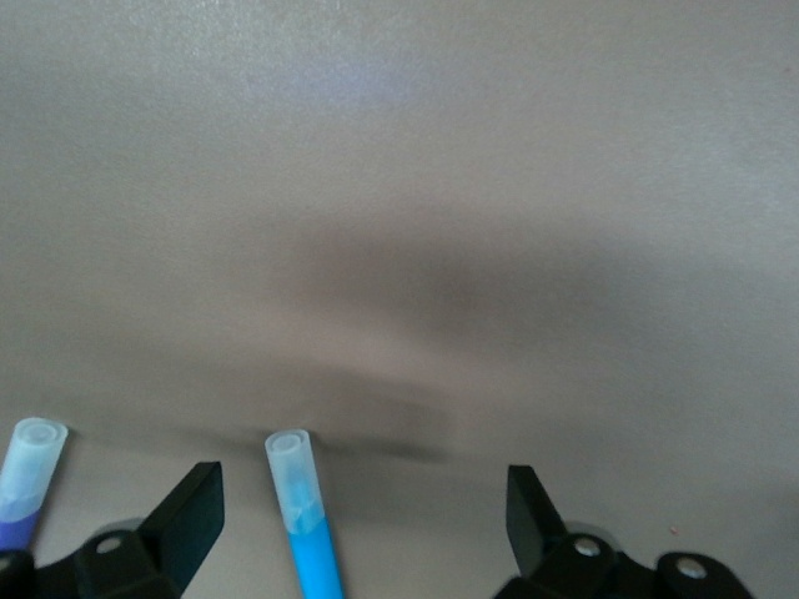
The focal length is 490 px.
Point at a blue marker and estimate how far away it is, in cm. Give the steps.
Location: (290, 454)
Edge pixels: (283, 521), (324, 512)
Size in the image = √((324 - 283)² + (521 - 512)²) = 42 px
Real size ≈ 1.5 cm
Depth = focal length · real size / size in the image = 490 · 1.5 / 42 = 17.5 cm
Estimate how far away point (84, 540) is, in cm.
18.7
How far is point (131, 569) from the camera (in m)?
0.098
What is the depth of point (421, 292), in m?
0.158
